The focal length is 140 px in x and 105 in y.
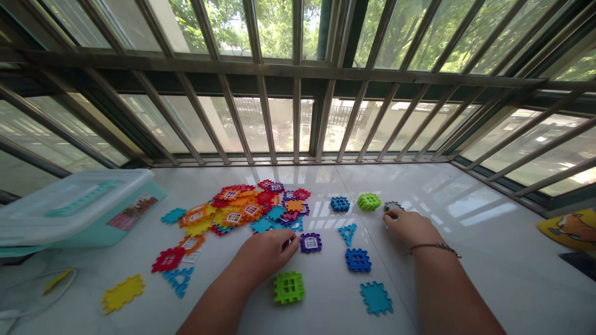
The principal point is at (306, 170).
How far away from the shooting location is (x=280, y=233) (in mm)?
292

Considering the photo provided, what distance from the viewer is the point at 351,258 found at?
33.1 centimetres

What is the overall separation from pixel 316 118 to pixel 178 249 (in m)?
0.648

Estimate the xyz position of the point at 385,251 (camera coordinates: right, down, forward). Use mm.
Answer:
(195, 268, 358)

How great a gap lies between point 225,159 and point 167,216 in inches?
12.08

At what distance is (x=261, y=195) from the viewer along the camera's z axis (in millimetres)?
485

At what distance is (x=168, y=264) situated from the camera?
315mm

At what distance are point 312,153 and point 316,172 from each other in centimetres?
23.6

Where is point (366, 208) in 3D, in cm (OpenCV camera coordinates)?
(18.4, 16.1, 45.1)

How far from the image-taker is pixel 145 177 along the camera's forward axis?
38.7cm

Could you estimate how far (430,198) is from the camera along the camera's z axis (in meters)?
0.924

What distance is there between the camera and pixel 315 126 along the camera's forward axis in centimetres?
57.8

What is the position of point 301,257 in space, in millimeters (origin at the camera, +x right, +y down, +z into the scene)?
(-14, 273, 341)

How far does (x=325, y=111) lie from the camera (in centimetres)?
47.7

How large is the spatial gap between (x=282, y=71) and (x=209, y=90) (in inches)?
16.86

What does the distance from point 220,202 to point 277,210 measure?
17.6 centimetres

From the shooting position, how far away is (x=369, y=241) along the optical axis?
1.230 ft

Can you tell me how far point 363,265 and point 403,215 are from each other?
18.1 centimetres
